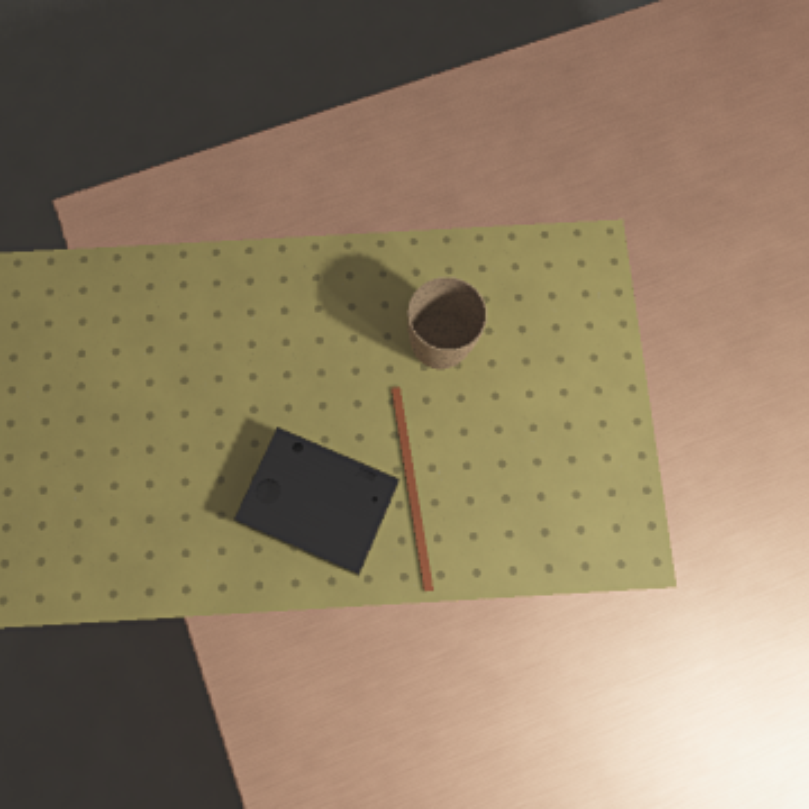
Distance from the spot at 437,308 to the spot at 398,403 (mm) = 103
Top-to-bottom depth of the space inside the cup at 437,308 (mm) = 76
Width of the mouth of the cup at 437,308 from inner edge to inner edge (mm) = 70
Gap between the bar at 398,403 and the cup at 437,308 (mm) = 33
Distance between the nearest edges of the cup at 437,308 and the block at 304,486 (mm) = 116
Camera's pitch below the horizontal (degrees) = 75
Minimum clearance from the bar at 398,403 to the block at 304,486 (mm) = 8
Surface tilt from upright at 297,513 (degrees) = 90
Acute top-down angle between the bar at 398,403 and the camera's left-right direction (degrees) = 81
